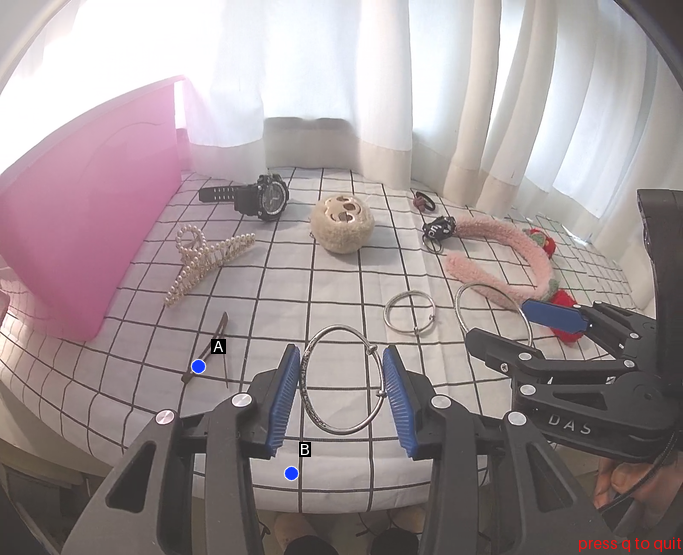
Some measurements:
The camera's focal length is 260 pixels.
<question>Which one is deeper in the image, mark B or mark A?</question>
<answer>mark A</answer>
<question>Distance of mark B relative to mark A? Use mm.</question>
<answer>approx. 110 mm</answer>
